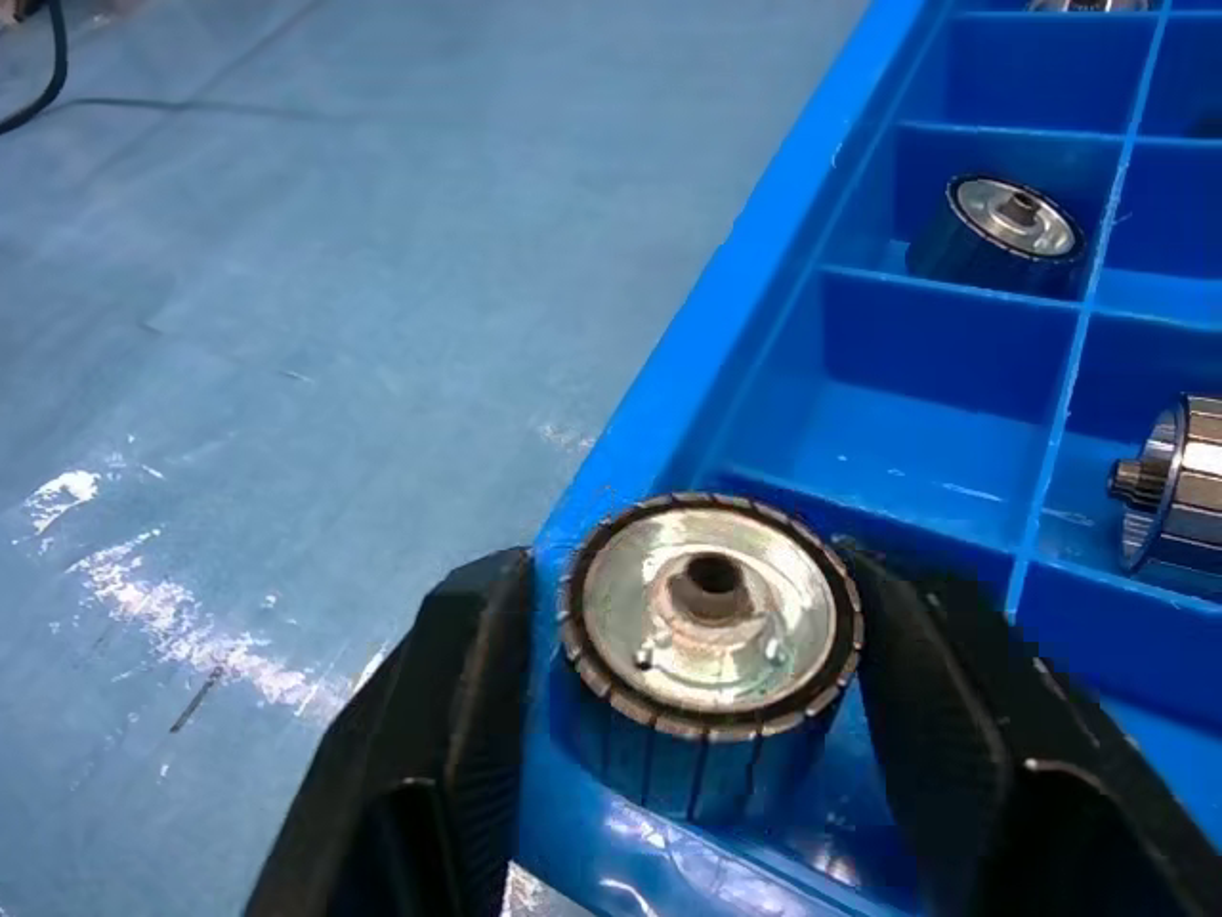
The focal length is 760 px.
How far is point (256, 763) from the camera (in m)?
0.161
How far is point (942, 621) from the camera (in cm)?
7.8
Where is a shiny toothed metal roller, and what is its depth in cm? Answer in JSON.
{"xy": [711, 619], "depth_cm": 9.2}
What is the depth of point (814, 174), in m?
0.150
